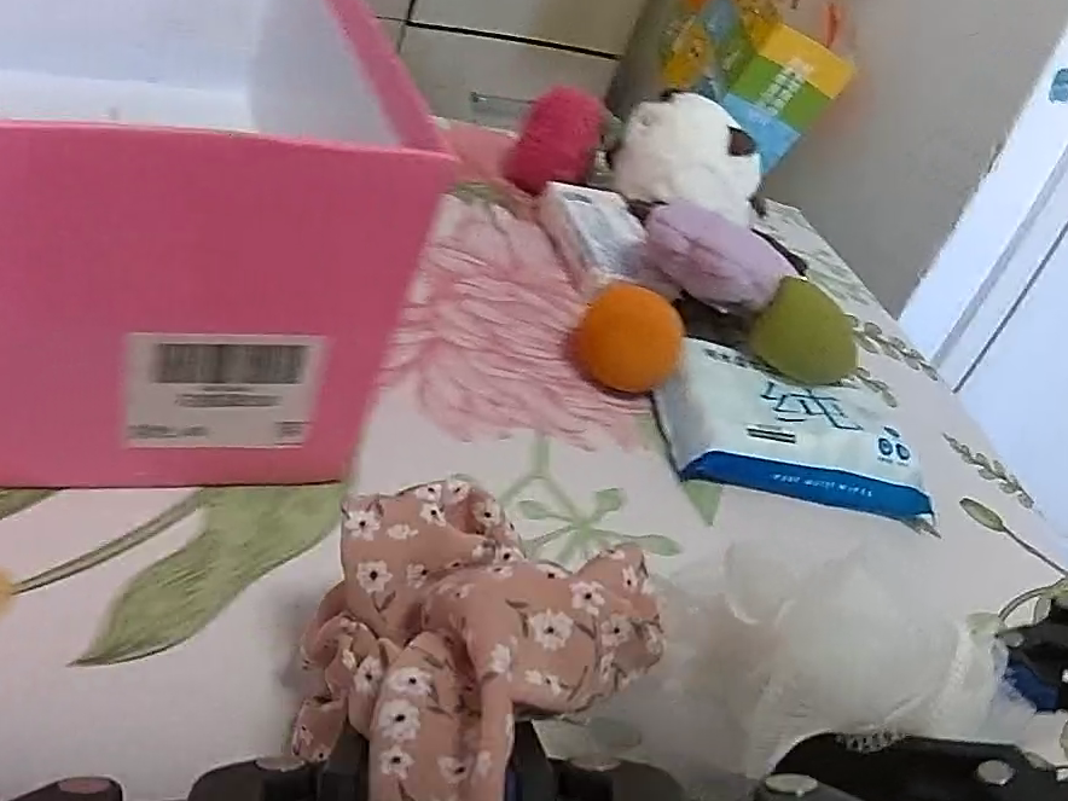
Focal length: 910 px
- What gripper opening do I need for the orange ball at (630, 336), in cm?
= 4
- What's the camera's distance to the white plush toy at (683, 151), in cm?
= 40
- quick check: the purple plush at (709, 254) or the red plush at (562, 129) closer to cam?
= purple plush
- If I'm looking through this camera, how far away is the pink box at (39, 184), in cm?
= 17
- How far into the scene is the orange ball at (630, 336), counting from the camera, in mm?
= 327
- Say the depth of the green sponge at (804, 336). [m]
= 0.34
